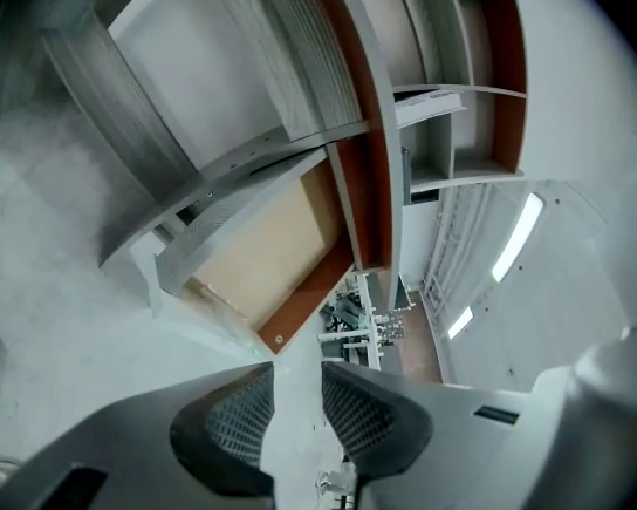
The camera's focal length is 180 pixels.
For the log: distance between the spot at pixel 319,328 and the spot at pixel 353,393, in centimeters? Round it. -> about 267 cm
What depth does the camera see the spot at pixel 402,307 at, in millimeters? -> about 2285 mm
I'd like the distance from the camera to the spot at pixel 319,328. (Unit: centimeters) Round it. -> about 252 cm
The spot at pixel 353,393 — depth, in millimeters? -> about 69 mm
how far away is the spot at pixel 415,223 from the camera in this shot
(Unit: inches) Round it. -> about 152 in
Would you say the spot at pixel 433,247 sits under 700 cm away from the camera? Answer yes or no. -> yes
